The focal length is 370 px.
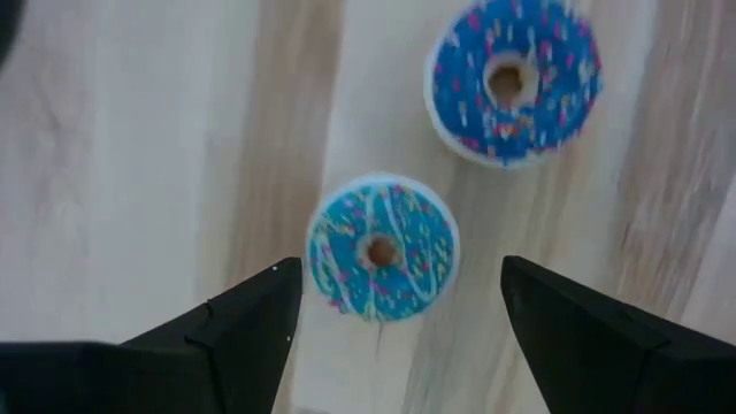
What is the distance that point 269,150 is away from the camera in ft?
0.407

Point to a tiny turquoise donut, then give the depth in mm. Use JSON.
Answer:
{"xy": [382, 248], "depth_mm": 102}

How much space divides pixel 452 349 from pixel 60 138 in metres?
0.157

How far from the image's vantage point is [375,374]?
0.449ft

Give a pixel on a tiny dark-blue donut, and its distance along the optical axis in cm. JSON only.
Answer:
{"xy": [514, 78], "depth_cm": 10.2}

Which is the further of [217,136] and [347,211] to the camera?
[217,136]

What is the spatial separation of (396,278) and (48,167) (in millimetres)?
129

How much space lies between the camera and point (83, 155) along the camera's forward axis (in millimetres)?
129

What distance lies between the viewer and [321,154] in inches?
4.84

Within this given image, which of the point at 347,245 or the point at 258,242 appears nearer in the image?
the point at 347,245

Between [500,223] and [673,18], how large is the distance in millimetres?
77

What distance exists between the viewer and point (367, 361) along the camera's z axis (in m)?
0.136

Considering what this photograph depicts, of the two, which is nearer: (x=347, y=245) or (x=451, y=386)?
(x=347, y=245)

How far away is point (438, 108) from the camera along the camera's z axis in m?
0.099

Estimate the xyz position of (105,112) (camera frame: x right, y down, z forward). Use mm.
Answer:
(-91, -34, 126)

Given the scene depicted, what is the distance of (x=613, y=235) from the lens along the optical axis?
121 millimetres

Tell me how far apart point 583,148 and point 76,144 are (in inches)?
6.70

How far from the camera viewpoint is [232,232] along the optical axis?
0.428 feet

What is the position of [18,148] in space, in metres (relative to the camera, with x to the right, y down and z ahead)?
(-0.125, -0.022, 0.131)
